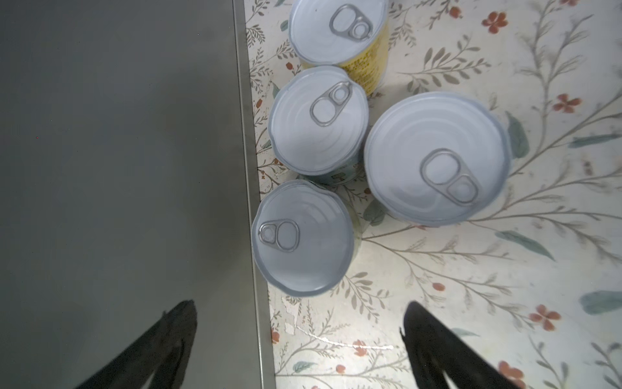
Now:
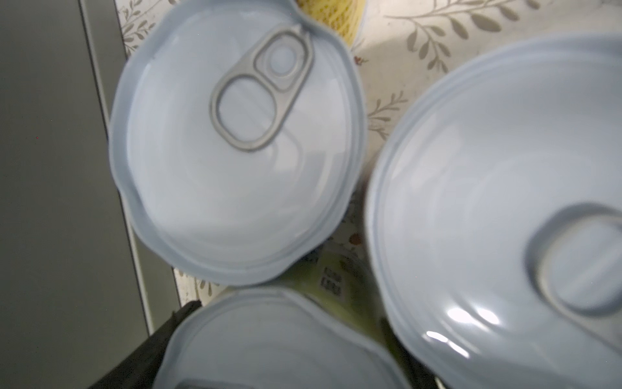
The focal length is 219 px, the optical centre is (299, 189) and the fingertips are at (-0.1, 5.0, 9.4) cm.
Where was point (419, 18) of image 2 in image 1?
[415, 74]
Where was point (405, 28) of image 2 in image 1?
[407, 78]
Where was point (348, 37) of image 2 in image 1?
[373, 82]
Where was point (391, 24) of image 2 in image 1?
[399, 76]
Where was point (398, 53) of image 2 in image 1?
[401, 91]
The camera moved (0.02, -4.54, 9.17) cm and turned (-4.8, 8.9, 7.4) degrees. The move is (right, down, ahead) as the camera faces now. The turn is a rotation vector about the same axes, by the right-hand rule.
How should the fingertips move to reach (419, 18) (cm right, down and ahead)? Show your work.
Match in image 1: (415, 74)
Lens distortion: small
Without the rotation = (415, 74) rotated by (4.8, -8.9, -7.4) degrees = (363, 46)
Shift in x = 363 - 419 = -56 px
Pixels from centre = 363 - 299 = 64 px
Depth = (focal length · move right - pixels from centre · move ahead) / shift = (219 · 0.02 - 64 · 9.17) / (-56) = (4.38 - 586.88) / (-56) = -582.5 / (-56) = 10.4 cm
Right of the camera ≈ 5.8 cm
Down from the camera ≈ -7.6 cm
Offset = (right, down, depth) - fingertips = (5.8, -7.6, 10.4) - (-0.1, 5.0, 9.4) = (5.9, -12.6, 1.0) cm
Between the fingers? no
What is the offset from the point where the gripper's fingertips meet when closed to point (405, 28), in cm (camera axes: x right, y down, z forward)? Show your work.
Match in image 1: (407, 78)
Lens distortion: small
Without the rotation = (407, 78) rotated by (4.8, -8.9, -7.4) degrees = (356, 50)
Shift in x = 356 - 405 = -49 px
Pixels from centre = 356 - 299 = 57 px
Depth = (focal length · move right - pixels from centre · move ahead) / shift = (219 · 0.02 - 57 · 9.17) / (-49) = (4.38 - 522.69) / (-49) = -518.31 / (-49) = 10.6 cm
Right of the camera ≈ 5.2 cm
Down from the camera ≈ -7.4 cm
Offset = (right, down, depth) - fingertips = (5.2, -7.4, 10.6) - (-0.1, 5.0, 9.4) = (5.3, -12.4, 1.2) cm
Between the fingers? no
